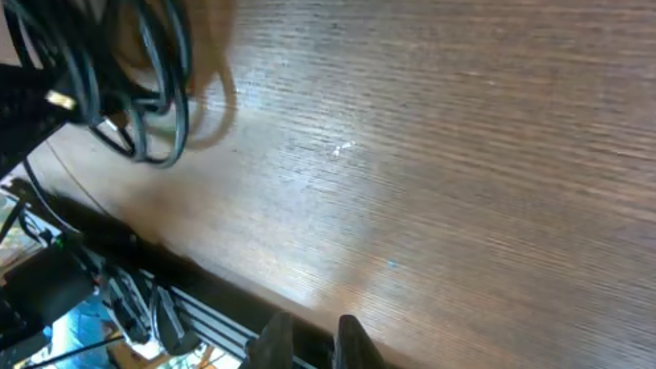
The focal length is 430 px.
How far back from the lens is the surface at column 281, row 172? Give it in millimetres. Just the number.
209

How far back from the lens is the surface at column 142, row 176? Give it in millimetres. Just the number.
307

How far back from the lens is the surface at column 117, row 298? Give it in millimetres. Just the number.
387

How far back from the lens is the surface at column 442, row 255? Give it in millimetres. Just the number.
176

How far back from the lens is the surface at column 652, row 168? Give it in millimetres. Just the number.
115

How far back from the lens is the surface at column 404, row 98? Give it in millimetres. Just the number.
147

